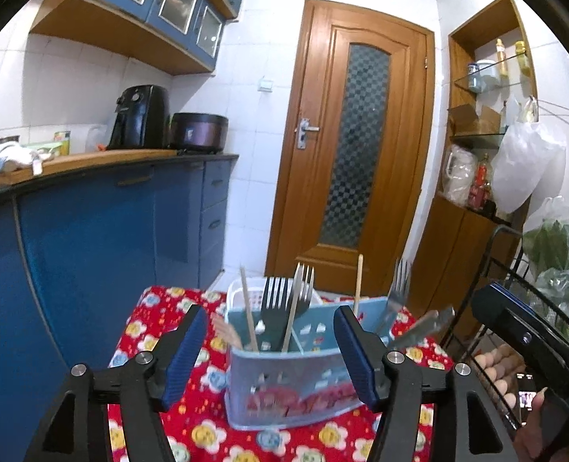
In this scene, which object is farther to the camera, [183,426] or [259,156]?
[259,156]

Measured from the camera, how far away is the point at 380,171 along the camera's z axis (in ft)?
4.380

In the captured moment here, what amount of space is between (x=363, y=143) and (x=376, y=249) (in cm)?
66.2

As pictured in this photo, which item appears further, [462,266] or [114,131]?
[462,266]

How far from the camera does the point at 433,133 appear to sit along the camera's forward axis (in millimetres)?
1216

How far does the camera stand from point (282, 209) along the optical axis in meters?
1.457

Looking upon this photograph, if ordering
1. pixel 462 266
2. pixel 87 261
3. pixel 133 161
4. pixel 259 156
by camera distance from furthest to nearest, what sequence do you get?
1. pixel 259 156
2. pixel 462 266
3. pixel 133 161
4. pixel 87 261

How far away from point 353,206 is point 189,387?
1336 mm

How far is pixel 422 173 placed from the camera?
130.2 centimetres

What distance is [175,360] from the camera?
0.070 m

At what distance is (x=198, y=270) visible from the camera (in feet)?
3.917

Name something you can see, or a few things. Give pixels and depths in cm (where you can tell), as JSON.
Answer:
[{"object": "wooden door", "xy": [356, 134], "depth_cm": 129.0}, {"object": "light-blue utensil caddy", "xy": [289, 385], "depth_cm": 18.4}, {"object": "red flowered tablecloth", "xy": [238, 456]}, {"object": "white plastic basket", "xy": [238, 291]}, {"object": "silver fork", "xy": [304, 283], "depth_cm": 24.0}, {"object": "dark fork", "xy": [276, 303], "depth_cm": 22.5}]

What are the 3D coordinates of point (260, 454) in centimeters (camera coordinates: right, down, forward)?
(-2.2, 24.0, 17.8)

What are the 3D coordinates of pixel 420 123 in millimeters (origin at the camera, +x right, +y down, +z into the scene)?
(831, -663, 1212)

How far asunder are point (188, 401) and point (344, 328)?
0.250 m

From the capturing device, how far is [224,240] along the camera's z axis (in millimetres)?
1563

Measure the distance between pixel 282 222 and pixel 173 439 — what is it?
1341mm

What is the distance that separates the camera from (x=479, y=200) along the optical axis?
0.847 metres
